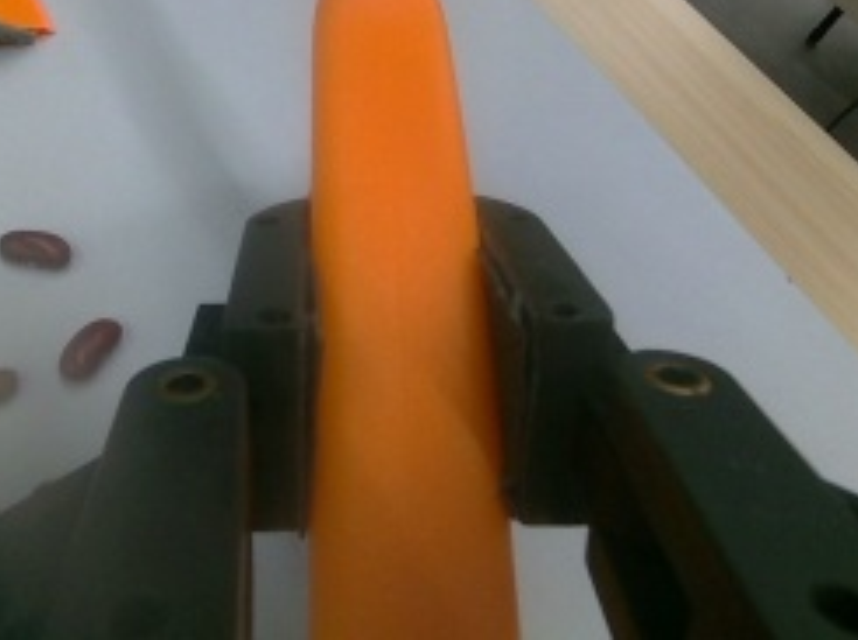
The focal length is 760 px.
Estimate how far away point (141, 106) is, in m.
0.203
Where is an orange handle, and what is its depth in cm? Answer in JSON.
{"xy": [411, 554], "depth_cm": 7.4}
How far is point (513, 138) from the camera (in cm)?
22.6
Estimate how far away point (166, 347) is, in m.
0.165
